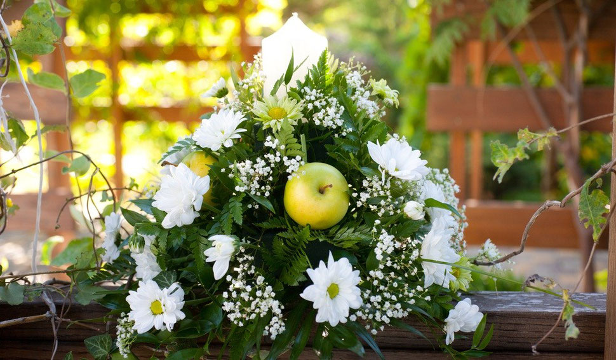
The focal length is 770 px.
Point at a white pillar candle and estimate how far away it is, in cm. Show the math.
Location: (284, 50)
Endpoints: (263, 92), (309, 28)
Size in the image = √((309 − 263)² + (92 − 28)²) = 79 px
Real size ≈ 9.6 cm
Distance from the camera = focal length × real size ÷ size in the image = 770 × 9.6 ÷ 79 = 93.6 cm
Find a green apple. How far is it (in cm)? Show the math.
Location: (317, 196)
Endpoints: (316, 229), (317, 162)
Size in the image = √((317 − 316)² + (229 − 162)²) = 67 px
Real size ≈ 7.5 cm
Distance from the camera = focal length × real size ÷ size in the image = 770 × 7.5 ÷ 67 = 86.2 cm
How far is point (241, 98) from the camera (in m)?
0.930
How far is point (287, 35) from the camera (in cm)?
94.2
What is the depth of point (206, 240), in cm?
86.6
